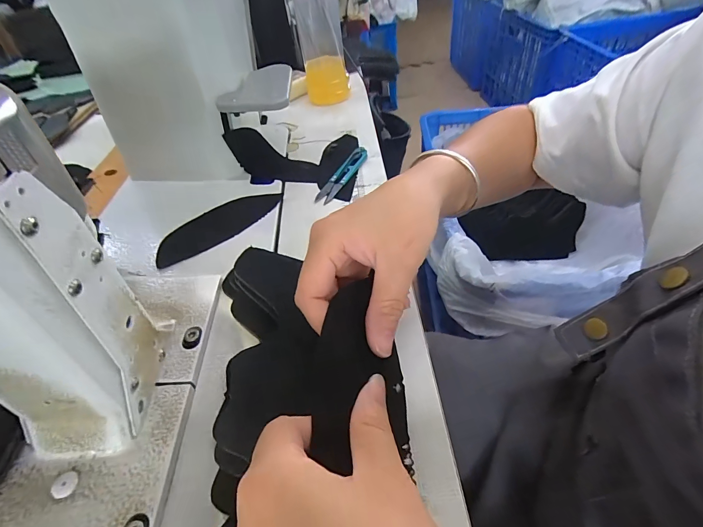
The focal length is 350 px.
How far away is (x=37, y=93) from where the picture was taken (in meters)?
0.80

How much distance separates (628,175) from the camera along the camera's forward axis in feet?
0.85

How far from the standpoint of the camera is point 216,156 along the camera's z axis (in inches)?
16.67

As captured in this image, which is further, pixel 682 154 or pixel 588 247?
pixel 588 247

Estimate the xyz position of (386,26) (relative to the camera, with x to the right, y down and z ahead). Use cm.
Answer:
(20.9, -144.2, 211.6)

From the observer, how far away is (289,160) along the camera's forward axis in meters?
0.44

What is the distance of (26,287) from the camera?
129mm

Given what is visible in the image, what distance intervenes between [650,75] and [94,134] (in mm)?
684

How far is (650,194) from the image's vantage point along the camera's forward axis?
25.0 centimetres

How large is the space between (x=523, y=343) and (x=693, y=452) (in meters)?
0.24

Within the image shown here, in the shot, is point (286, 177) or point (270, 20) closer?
point (286, 177)

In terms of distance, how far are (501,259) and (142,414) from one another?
74.9cm

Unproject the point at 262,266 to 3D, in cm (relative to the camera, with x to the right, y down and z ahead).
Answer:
(-7.0, 0.2, 27.2)

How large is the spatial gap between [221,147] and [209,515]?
36.8cm

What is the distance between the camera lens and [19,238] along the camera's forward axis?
12.6 cm

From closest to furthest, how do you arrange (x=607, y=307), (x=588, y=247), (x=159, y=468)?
(x=159, y=468) < (x=607, y=307) < (x=588, y=247)

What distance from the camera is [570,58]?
1.48 metres

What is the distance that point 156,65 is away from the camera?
0.33 m

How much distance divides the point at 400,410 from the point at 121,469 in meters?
0.15

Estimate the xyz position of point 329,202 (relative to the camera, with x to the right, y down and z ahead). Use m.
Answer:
(-0.024, -0.065, 0.372)

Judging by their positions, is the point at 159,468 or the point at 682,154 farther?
the point at 682,154

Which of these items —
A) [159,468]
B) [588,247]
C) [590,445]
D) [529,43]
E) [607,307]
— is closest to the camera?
[159,468]

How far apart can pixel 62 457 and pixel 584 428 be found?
1.258ft
